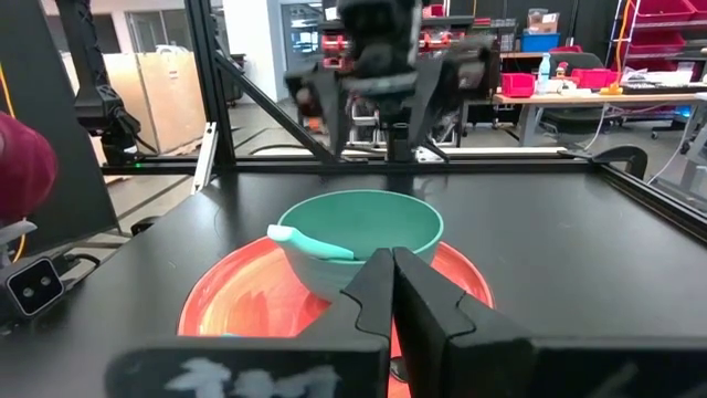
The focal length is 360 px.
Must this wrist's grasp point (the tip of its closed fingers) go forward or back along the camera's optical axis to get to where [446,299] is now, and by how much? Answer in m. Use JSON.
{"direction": "back", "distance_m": 0.038}

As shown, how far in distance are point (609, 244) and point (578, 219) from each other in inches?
2.55

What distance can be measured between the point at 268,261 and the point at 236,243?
0.09 meters

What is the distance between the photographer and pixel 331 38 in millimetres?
2125

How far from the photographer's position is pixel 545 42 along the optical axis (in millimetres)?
3278

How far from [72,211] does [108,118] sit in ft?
6.30

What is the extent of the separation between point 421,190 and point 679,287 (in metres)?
0.34

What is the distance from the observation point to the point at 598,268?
373mm

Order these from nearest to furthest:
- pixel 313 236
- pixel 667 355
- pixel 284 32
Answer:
pixel 667 355 < pixel 313 236 < pixel 284 32

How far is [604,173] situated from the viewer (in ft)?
2.00

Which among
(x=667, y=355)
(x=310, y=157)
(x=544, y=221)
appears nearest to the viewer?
(x=667, y=355)

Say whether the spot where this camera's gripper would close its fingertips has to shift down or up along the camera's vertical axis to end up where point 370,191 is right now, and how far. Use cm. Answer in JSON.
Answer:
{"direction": "up", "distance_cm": 2.8}

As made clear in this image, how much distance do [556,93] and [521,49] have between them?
5.034 ft

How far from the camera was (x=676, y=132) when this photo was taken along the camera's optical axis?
3.42 meters

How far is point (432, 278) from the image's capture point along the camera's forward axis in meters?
0.08

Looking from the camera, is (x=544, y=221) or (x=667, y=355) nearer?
(x=667, y=355)

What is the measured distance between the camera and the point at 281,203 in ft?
1.85

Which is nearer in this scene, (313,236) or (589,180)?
(313,236)

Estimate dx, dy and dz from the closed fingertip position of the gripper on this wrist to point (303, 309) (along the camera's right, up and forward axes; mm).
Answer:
(-58, -78, 213)

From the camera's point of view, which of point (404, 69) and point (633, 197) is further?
point (633, 197)

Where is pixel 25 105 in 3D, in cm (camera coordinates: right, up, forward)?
(-170.7, 49.5, 185.2)

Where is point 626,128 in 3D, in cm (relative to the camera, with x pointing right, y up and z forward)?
(263.3, 70.5, 347.6)

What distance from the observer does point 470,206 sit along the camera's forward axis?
1.727 feet

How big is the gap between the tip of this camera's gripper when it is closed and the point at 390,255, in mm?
12

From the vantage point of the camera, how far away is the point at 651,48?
329.7 centimetres

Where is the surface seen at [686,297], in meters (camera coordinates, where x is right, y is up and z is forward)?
(0.301, -0.088, 0.326)

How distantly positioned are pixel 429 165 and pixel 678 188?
2.44 meters
